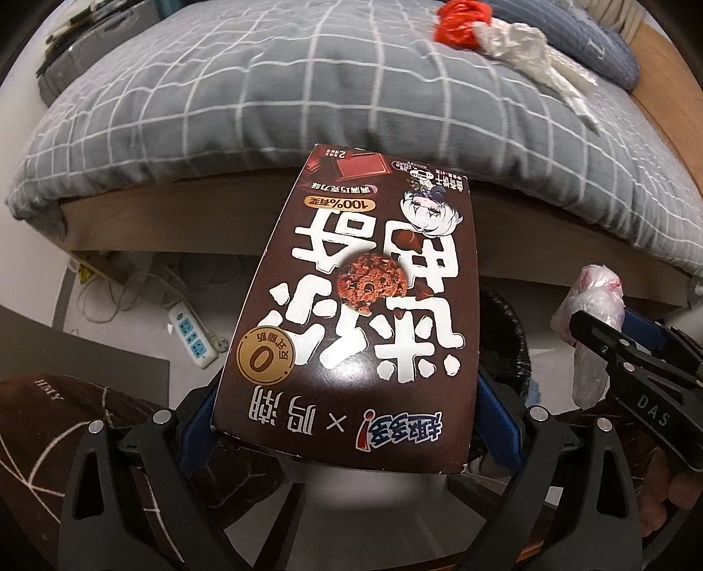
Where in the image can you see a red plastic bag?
(460, 21)

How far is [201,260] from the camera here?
0.64 metres

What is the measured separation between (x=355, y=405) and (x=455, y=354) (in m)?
0.04

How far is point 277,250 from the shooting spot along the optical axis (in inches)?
4.10

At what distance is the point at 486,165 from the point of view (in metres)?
0.16

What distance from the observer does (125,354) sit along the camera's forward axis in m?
0.53

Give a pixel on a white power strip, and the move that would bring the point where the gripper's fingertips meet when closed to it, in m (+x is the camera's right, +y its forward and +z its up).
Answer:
(193, 335), offset (-0.363, 0.422, -0.075)

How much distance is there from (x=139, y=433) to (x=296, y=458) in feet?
0.17

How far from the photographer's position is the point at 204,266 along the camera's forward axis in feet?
2.09

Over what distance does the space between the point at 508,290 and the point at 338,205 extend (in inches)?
26.94

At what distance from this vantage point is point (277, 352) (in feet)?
0.28

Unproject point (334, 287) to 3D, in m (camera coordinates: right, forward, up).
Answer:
(-0.005, 0.099, 0.000)

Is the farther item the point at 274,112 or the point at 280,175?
the point at 280,175

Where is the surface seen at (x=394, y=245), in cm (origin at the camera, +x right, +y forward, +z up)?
(1.9, 10.9, 1.8)

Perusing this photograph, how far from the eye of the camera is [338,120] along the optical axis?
0.15 m

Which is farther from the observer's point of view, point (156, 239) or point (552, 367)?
point (552, 367)

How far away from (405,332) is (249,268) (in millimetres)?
609

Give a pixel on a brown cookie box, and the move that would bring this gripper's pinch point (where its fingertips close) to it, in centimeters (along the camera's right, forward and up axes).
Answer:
(351, 307), offset (0.1, -3.5, 2.8)

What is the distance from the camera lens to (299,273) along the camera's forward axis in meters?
0.10

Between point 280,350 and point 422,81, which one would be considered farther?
point 422,81
